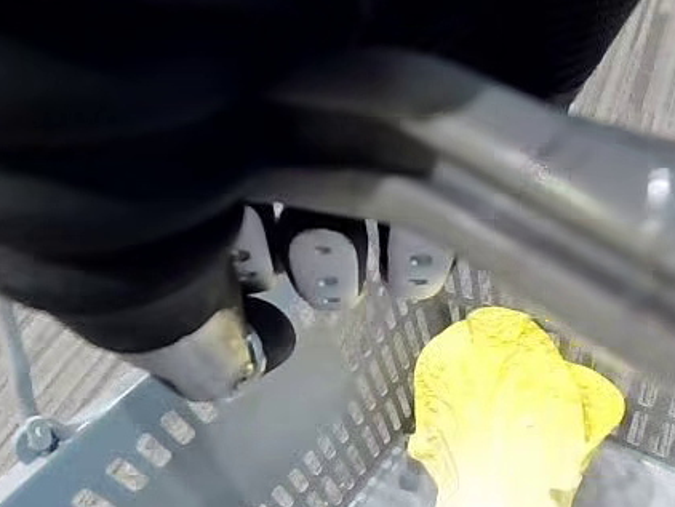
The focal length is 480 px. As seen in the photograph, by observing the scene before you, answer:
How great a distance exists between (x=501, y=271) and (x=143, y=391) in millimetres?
149

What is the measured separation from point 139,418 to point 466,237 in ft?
0.512

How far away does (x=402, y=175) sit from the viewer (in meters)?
0.063

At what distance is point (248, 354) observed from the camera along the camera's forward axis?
10.2 centimetres

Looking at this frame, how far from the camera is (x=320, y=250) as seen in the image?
94 mm

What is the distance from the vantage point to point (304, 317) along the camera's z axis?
0.746ft

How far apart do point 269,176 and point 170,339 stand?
0.033m

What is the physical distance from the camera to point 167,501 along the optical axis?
192 mm

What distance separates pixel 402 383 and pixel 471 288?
7.7 cm

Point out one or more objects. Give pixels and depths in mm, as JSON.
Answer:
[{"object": "cabbage", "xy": [499, 455], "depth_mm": 251}]

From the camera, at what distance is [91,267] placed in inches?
2.43

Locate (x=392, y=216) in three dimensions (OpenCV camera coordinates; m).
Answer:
(0.008, -0.005, 0.068)

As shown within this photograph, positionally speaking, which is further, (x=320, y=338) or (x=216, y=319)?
(x=320, y=338)

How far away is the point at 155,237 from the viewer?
0.061 meters

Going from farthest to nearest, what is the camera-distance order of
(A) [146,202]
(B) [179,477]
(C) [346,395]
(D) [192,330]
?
(C) [346,395], (B) [179,477], (D) [192,330], (A) [146,202]

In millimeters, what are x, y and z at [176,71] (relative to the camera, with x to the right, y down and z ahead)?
(-16, -18, 52)

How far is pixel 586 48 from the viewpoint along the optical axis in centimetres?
7.8

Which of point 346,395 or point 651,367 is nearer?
point 651,367
